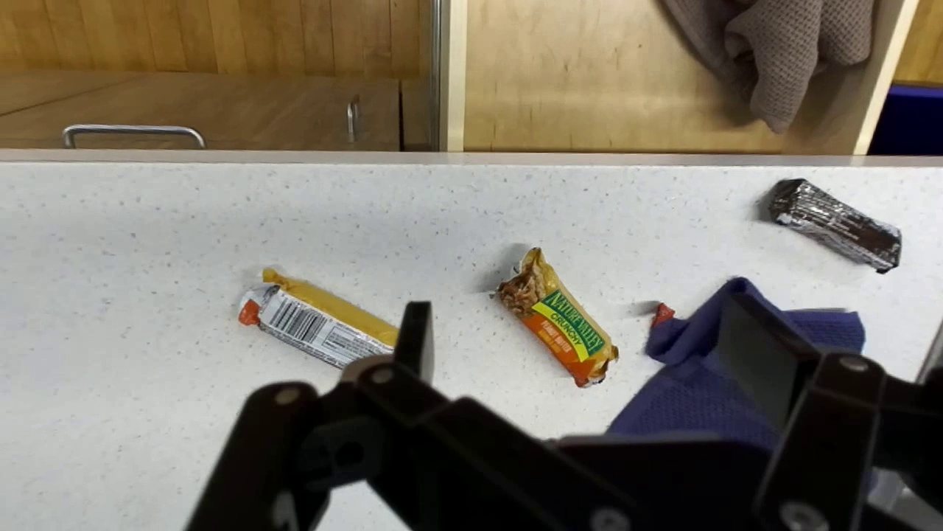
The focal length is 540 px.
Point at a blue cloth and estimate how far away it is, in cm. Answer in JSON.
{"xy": [689, 403], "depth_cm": 46.3}
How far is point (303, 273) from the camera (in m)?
0.379
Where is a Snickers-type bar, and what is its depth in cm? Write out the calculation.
Position in the image: (807, 209)
Edge pixels: (827, 245), (846, 205)
Size in pixels = sqrt((846 - 827)^2 + (245 - 205)^2) = 44 px
Actual size ≈ 3.4 cm
Depth = focal length * actual size / size in pixels = 540 * 3.4 / 44 = 41.7 cm
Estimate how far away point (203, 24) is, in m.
1.060
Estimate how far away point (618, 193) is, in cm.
38.5
